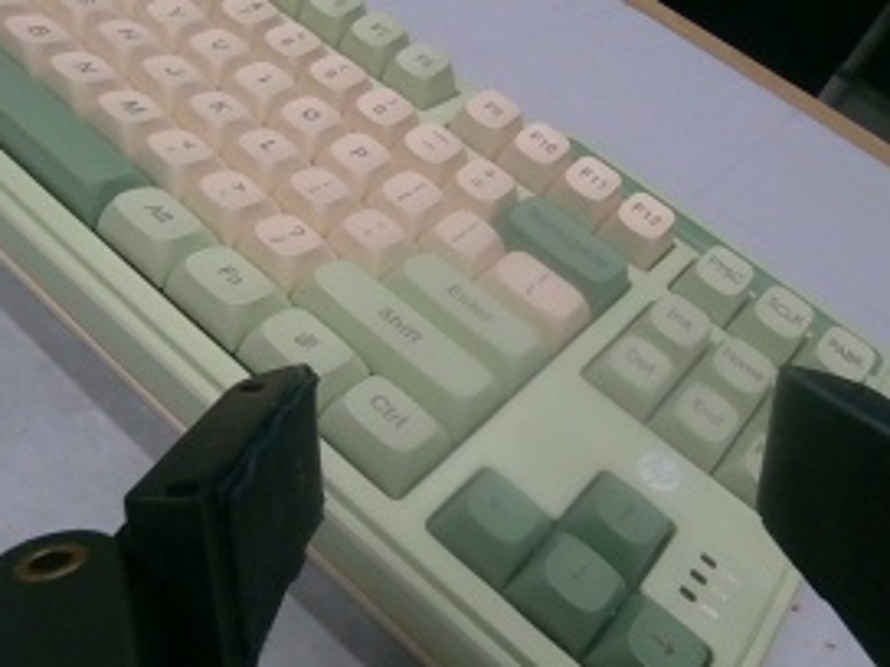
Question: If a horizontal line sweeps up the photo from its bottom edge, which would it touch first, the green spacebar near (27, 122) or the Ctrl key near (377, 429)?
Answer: the Ctrl key

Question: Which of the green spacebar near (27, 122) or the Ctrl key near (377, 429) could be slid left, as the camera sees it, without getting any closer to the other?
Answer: the green spacebar

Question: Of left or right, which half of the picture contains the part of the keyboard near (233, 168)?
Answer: left

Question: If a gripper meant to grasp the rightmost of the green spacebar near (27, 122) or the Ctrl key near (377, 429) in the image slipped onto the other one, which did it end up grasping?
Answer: the green spacebar

